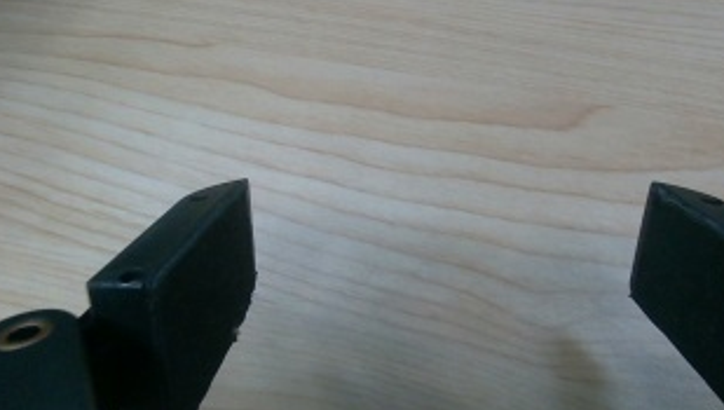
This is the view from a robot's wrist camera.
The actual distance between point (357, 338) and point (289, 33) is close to 0.12 meters.
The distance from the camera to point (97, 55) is 0.19 meters.
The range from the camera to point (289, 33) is 0.19 meters.
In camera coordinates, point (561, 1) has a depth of 0.18 meters.
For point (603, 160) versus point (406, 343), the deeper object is point (603, 160).
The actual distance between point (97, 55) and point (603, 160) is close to 0.18 meters.
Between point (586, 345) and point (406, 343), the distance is 0.04 meters.
